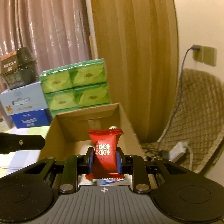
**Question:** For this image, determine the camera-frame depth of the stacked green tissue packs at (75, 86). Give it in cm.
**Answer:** 47.5

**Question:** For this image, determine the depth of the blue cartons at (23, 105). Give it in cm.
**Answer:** 50.2

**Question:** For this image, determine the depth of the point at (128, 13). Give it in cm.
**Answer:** 53.6

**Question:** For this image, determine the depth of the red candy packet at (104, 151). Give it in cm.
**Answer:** 12.6

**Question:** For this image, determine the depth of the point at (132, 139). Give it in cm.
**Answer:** 28.8

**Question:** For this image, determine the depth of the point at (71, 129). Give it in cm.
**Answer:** 42.4

